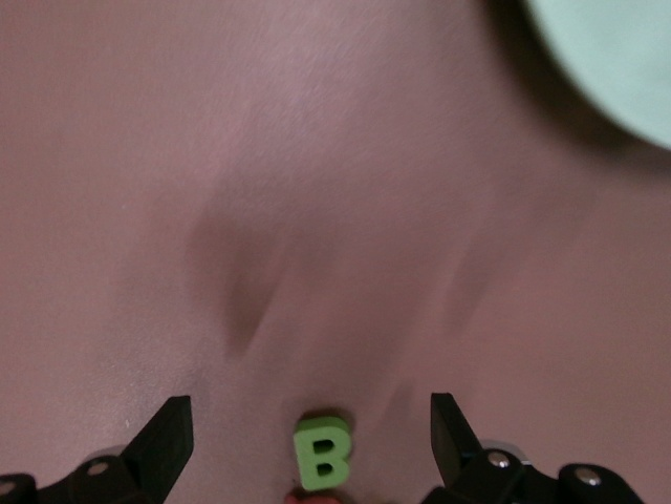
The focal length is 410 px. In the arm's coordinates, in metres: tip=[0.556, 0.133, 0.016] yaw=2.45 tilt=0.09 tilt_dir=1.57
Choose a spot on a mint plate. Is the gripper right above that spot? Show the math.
Mint plate: pixel (607, 53)
Going straight down, the gripper lands at: (310, 378)
Gap right in the picture ~ 0.123 m
Gap up in the picture ~ 0.137 m
Picture right, in the arm's axes = (cos(yaw), sin(yaw)) = (cos(2.45), sin(2.45)) = (-0.770, 0.638)
Picture up, in the arm's axes = (-sin(yaw), cos(yaw)) = (-0.638, -0.770)
Move = gap right * picture right + gap up * picture up = 0.123 * (-0.770, 0.638) + 0.137 * (-0.638, -0.770) = (-0.182, -0.027) m
Goal = tip + move = (0.556, 0.133) + (-0.182, -0.027) = (0.374, 0.106) m
Distance to move = sqrt((-0.182)**2 + (-0.027)**2) = 0.184 m
Lined up (within 0.02 m)? 0.184 >= 0.02, so no
